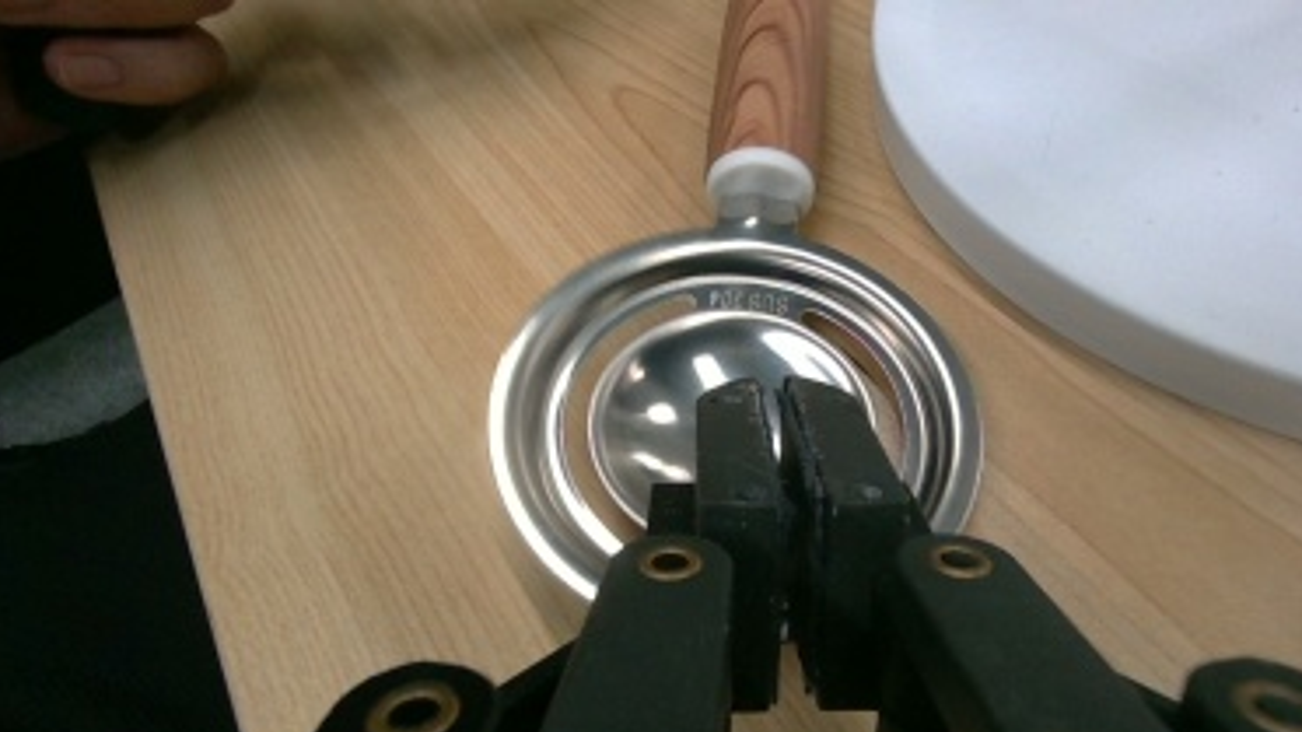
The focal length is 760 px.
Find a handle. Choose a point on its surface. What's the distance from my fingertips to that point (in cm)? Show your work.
Where the fingertips would meet: pixel (785, 464), depth ≈ 11.2 cm
Handle: pixel (785, 124), depth ≈ 14.2 cm
Forward = object depth - fingertip depth = 14.2 - 11.2 = 3.0 cm
Right of the fingertips ≈ 0.2 cm
Down from the fingertips ≈ -6.2 cm
Distance = sqrt(forward^2 + right^2 + down^2) = sqrt(3.0^2 + 0.2^2 + (-6.2)^2) = 6.9 cm
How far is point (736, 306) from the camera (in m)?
0.115
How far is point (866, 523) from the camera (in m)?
0.074
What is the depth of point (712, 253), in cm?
11.9
